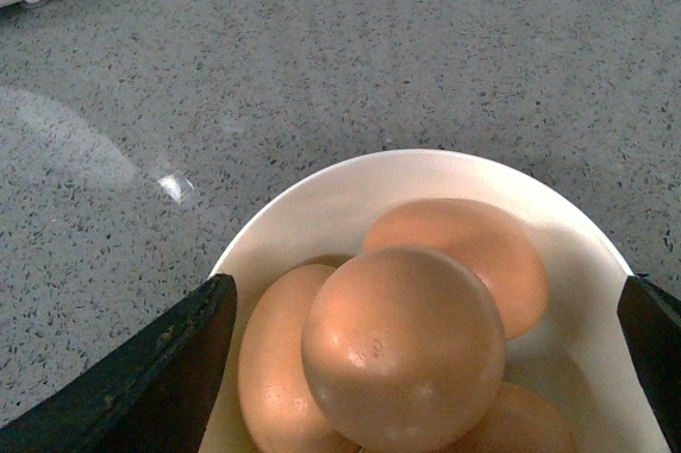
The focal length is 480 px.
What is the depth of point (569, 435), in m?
0.110
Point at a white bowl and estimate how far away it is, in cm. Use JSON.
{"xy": [570, 238], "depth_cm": 12.6}
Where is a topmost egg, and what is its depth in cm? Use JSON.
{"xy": [405, 363], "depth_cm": 8.2}
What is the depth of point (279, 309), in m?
0.125
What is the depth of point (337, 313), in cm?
8.6
